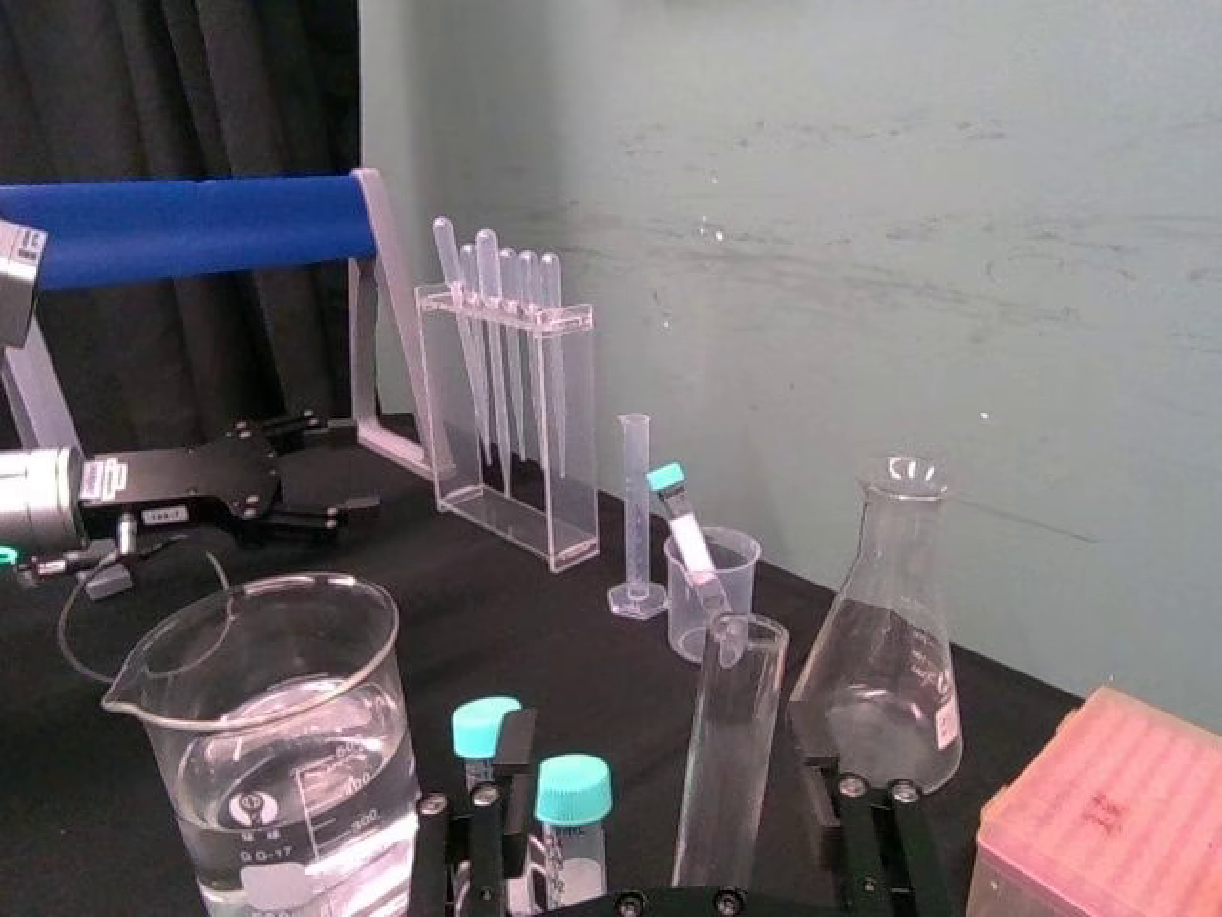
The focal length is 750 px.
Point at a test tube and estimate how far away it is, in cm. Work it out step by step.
Location: (730, 753)
Endpoints: (689, 746), (771, 759)
Apparent size = √((771 − 689)² + (759 − 746)²) = 83 px
Physical size ≈ 1.8 cm
Distance from the camera = focal length × physical size ÷ apparent size = 750 × 1.8 ÷ 83 = 16.3 cm
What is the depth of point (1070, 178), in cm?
56.9
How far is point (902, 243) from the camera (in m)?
0.681
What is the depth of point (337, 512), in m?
0.422
